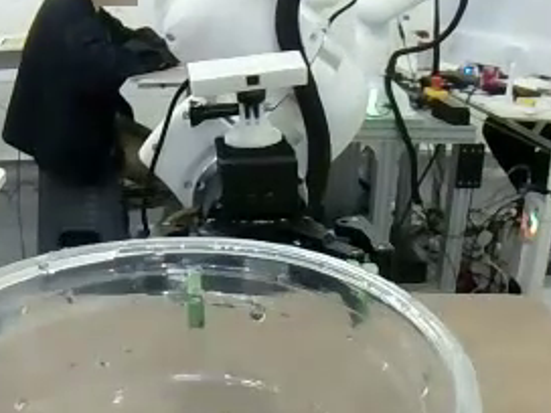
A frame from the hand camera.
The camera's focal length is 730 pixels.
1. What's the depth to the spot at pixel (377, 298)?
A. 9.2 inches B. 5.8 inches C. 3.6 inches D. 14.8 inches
B. 5.8 inches
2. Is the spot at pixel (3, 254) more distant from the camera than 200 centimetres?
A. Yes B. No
A. Yes
